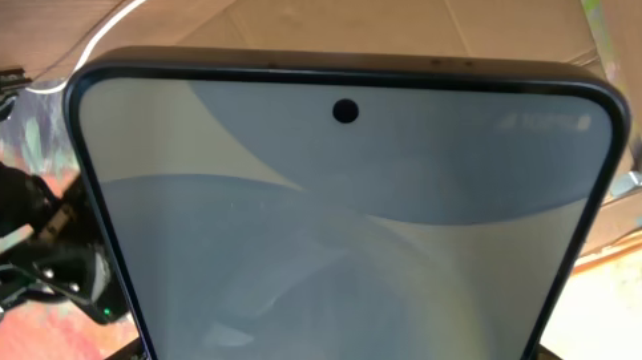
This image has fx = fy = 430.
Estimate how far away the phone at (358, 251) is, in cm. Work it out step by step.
Actual size ≈ 7.6 cm
Edges: (109, 243), (574, 258)
Size in the image = √((574 − 109)² + (258 − 243)²) = 465 px
Distance from the camera = focal length × actual size / size in the image = 430 × 7.6 / 465 = 7.0 cm
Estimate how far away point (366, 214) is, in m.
0.07
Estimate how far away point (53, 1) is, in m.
0.42
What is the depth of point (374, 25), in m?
0.85
